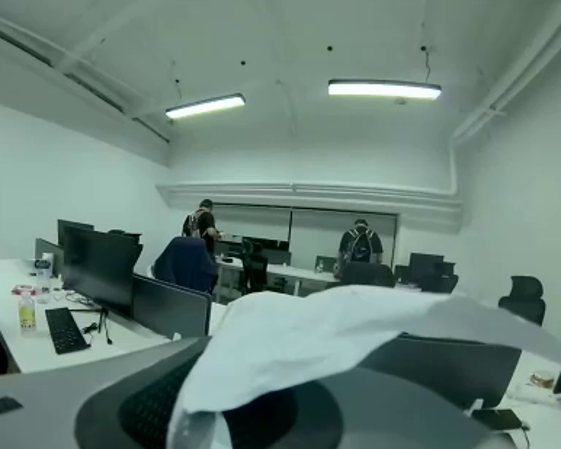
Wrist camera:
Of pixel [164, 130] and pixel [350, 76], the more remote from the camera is pixel [164, 130].
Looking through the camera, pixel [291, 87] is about 9.8 feet away.
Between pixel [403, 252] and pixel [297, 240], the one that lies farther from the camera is pixel [297, 240].
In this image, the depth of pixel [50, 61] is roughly 5.2 feet.
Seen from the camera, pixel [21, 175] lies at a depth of 4.6 feet.
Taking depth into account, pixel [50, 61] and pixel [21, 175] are 6.1 feet apart.
